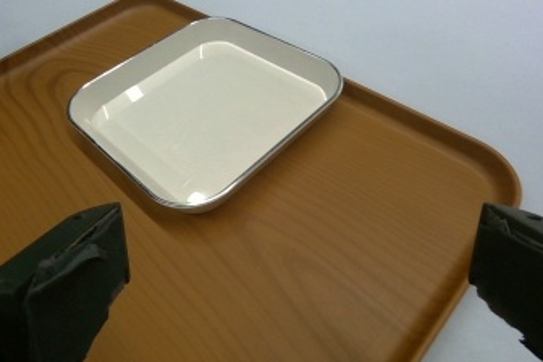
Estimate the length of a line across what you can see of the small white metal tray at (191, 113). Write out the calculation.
Actual span ≈ 14.8 cm
Edge pixels: (123, 169), (272, 37)
Apparent span = √((272 − 123)² + (169 − 37)²) = 199 px
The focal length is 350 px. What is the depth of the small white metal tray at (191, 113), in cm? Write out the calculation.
Distance = focal length × actual span / apparent span = 350 × 14.8 / 199 = 26.0 cm
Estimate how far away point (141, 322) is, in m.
0.17
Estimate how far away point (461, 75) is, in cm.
25.2
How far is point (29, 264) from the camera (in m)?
0.06
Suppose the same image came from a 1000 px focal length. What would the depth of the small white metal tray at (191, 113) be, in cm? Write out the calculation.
Distance = focal length × actual span / apparent span = 1000 × 14.8 / 199 = 74.4 cm
